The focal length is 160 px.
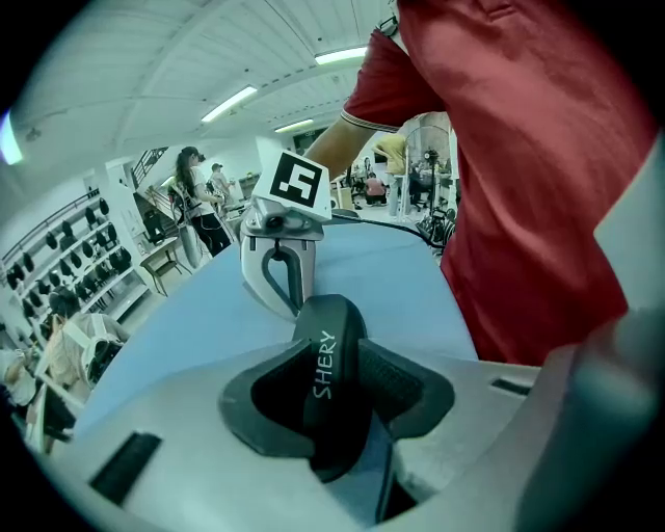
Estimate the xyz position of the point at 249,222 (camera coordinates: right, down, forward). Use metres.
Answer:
(-0.091, -0.044, 0.153)

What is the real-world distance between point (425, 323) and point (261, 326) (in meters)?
0.226

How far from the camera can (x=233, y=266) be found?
0.396 meters

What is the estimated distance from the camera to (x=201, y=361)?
0.163 metres

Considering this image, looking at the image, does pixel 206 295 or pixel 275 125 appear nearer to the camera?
pixel 206 295

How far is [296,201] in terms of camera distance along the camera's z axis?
0.159 metres

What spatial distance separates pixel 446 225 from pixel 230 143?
5.985 meters

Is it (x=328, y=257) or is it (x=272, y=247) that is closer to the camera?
(x=272, y=247)

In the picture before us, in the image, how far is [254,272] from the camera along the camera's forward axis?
0.157m

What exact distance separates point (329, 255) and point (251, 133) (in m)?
5.628

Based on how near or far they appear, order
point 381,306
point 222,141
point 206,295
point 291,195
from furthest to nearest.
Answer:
point 222,141, point 206,295, point 381,306, point 291,195

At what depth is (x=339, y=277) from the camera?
281 mm

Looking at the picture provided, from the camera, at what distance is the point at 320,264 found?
0.331 m

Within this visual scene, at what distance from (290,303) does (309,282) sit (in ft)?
0.116

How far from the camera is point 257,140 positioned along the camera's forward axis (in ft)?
12.277

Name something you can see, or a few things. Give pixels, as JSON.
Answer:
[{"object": "case", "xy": [330, 400]}]

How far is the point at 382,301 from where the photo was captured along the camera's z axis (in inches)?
8.63

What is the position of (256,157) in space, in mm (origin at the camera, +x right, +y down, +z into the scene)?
(-2424, -3288, 3991)
